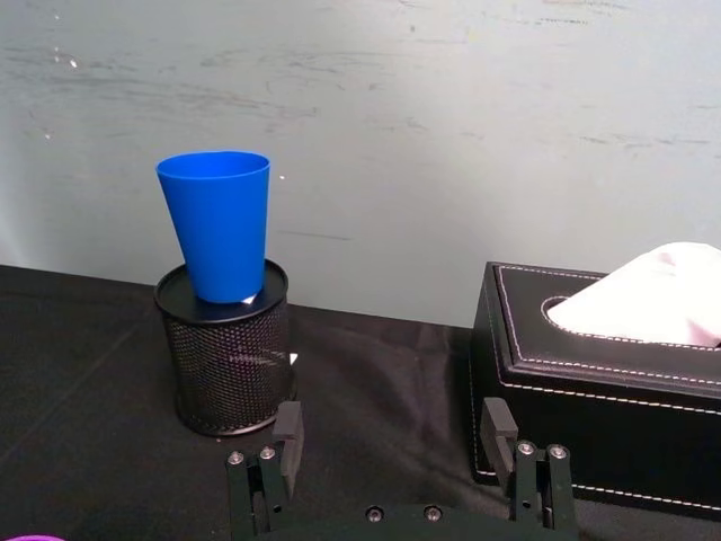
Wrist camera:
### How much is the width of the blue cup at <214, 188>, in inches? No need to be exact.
Maybe 2 in.

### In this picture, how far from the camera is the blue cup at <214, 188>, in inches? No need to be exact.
9 in or so.

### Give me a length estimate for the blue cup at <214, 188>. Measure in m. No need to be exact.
I'd put the blue cup at <214, 188> at 0.09 m.

